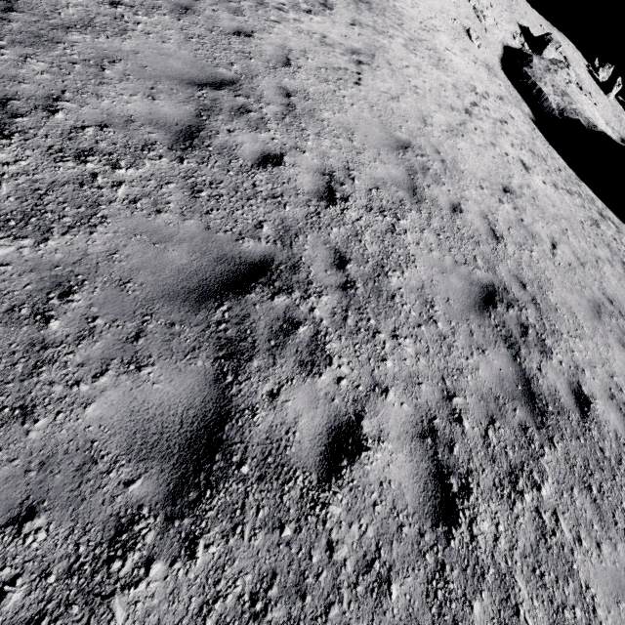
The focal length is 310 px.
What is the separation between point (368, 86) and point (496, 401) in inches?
322

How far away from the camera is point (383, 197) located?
217 inches

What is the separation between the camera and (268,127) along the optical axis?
17.0ft

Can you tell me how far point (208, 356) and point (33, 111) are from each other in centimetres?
360

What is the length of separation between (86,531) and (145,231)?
8.49 feet

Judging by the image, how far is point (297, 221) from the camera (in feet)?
14.0

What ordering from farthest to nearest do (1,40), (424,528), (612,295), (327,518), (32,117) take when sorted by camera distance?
1. (612,295)
2. (1,40)
3. (32,117)
4. (424,528)
5. (327,518)

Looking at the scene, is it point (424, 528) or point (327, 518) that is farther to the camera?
point (424, 528)

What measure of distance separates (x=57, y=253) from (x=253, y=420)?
227 centimetres

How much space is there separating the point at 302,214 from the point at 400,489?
347 cm

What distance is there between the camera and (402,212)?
218 inches

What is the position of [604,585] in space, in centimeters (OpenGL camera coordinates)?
(278, -259, -297)

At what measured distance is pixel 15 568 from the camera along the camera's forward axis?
1650 millimetres

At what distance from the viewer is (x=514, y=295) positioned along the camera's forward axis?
5605mm

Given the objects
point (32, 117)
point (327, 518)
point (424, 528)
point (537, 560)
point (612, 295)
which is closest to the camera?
point (327, 518)

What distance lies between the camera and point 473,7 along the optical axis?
27891 mm

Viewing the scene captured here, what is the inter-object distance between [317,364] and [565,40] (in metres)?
84.6

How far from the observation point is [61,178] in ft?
10.6

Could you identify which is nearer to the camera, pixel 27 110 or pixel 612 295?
pixel 27 110

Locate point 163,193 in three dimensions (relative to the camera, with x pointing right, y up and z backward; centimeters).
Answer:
(-173, 138, -364)

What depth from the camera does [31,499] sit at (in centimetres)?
182

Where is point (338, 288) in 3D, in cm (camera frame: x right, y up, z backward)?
(32, 29, -381)
